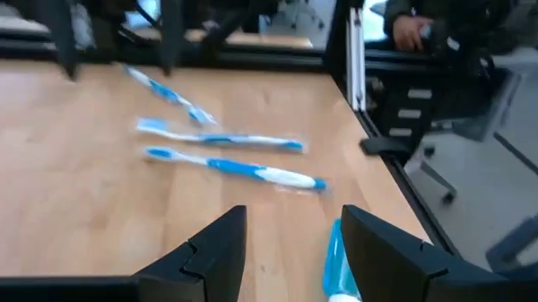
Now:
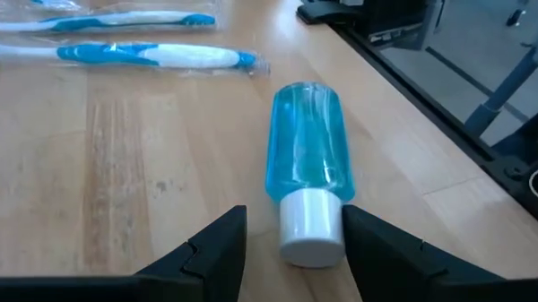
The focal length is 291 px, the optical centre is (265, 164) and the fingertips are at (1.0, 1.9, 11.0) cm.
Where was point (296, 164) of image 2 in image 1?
[342, 277]
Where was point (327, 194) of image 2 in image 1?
out of view
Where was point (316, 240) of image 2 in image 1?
out of view
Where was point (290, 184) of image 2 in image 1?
[337, 288]
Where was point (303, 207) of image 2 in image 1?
out of view
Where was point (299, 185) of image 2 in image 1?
[342, 290]
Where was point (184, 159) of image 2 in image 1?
[276, 252]
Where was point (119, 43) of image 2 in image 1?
[243, 163]
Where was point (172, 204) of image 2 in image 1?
[268, 281]
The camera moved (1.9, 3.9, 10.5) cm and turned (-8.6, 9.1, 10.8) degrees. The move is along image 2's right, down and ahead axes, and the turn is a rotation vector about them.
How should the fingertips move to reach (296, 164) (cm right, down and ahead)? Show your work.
Same point in image 1: (342, 277)
Lens distortion: small
Without the rotation = (342, 277) rotated by (8.6, -9.1, -10.8) degrees = (306, 216)
Disparity in y = 216 − 164 = 52 px
Pixels from centre = 216 − 164 = 52 px
Depth = (focal length × move down − pixels from centre × move ahead) ÷ disparity = (291 × 3.9 − 52 × 10.5) ÷ 52 = (1134.9 − 546) ÷ 52 = 588.9 ÷ 52 = 11.3 cm
Right of the camera = (x − centre x) × depth ÷ focal length = (296 − 265) × 11.3 ÷ 291 = 1.2 cm
Down from the camera = (y − centre y) × depth ÷ focal length = (164 − 164) × 11.3 ÷ 291 = 0.0 cm
From the fingertips = (right, down, depth) − fingertips = (1.2, 0.0, 11.3) − (1.0, 1.9, 11.0) = (0.2, -1.9, 0.3) cm
Between the fingers? maybe
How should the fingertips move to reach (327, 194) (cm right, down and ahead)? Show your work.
Same point in image 1: out of view, so can't triangulate
Estimated depth ≈ 10.0 cm
Right of the camera = (x − centre x) × depth ÷ focal length = (327 − 265) × 10.0 ÷ 291 = 2.1 cm
Down from the camera = (y − centre y) × depth ÷ focal length = (194 − 164) × 10.0 ÷ 291 = 1.0 cm
From the fingertips = (right, down, depth) − fingertips = (2.1, 1.0, 10.0) − (1.0, 1.9, 11.0) = (1.1, -0.9, -1.0) cm
Between the fingers? maybe
